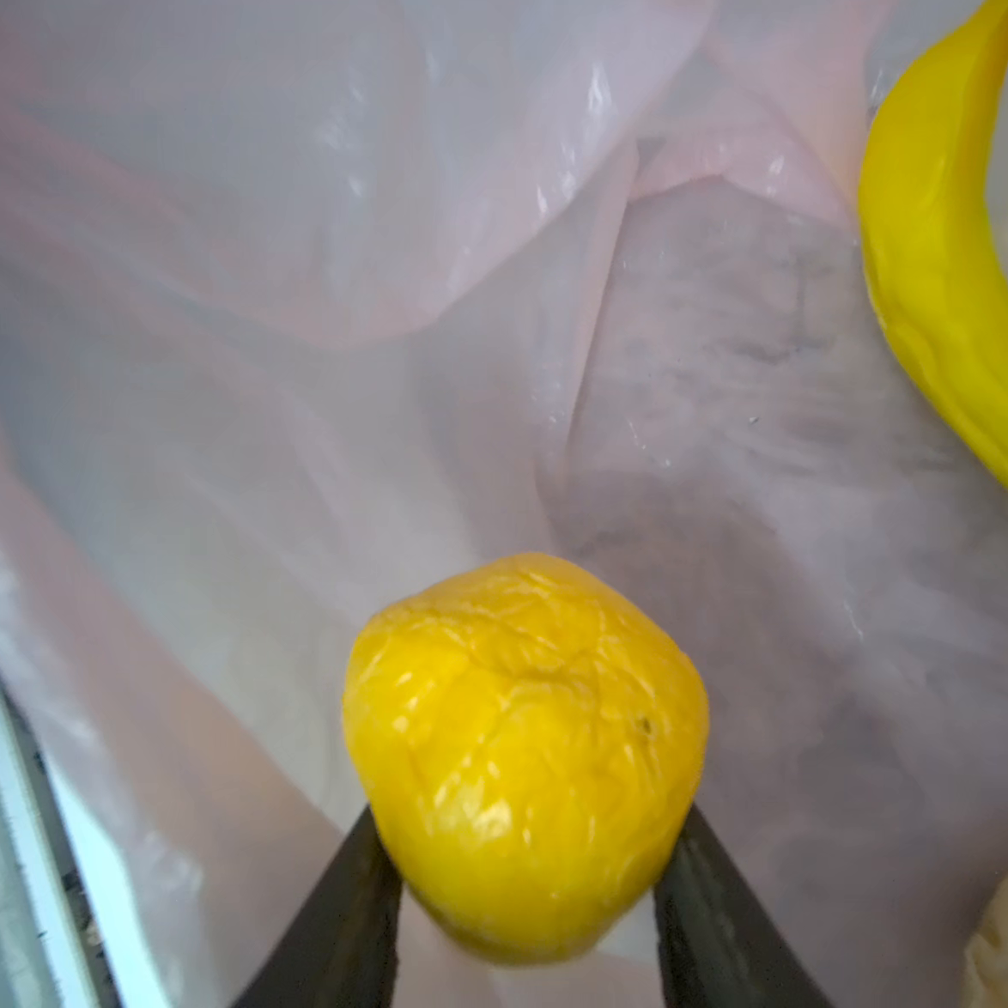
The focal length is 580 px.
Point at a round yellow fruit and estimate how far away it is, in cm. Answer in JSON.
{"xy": [521, 698], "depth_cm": 7.0}
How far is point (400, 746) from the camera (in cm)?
7.2
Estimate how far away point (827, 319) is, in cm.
20.3
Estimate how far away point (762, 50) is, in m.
0.231
